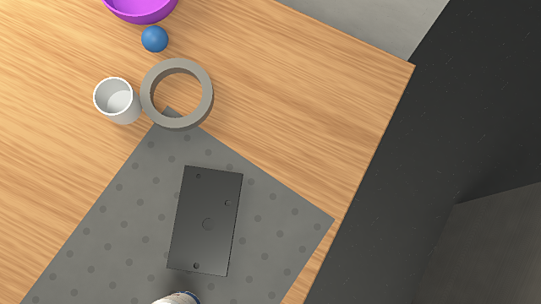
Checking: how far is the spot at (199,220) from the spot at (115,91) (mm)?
229
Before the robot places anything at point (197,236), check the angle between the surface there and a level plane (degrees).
0
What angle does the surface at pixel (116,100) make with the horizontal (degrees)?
0
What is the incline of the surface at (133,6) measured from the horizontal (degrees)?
0
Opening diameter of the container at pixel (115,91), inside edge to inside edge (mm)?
50
